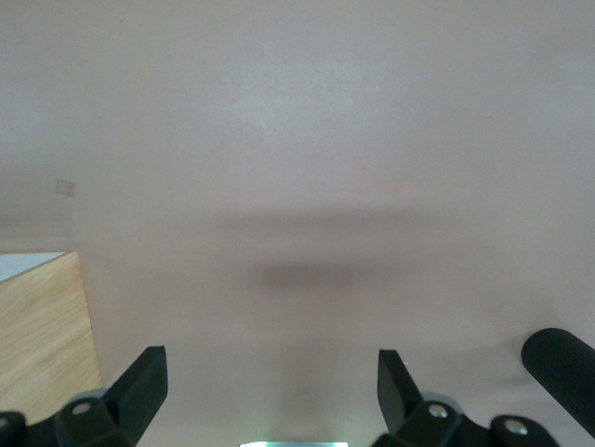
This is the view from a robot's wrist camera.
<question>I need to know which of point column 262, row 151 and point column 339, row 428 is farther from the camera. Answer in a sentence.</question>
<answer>Seen from the camera, of point column 262, row 151 and point column 339, row 428 the further one is point column 339, row 428.</answer>
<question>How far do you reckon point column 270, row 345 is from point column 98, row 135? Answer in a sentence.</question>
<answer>Taking depth into account, point column 270, row 345 and point column 98, row 135 are 16.9 inches apart.</answer>
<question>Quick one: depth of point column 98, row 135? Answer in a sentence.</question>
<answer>The camera sees point column 98, row 135 at a depth of 21.1 inches.</answer>
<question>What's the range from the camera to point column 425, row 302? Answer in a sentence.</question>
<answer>The estimated depth of point column 425, row 302 from the camera is 23.1 inches.</answer>
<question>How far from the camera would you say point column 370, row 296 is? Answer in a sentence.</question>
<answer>Point column 370, row 296 lies at roughly 23.1 inches from the camera.</answer>
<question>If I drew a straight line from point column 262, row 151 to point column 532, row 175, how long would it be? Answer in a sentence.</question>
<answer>The straight-line distance between point column 262, row 151 and point column 532, row 175 is 16.1 inches.</answer>
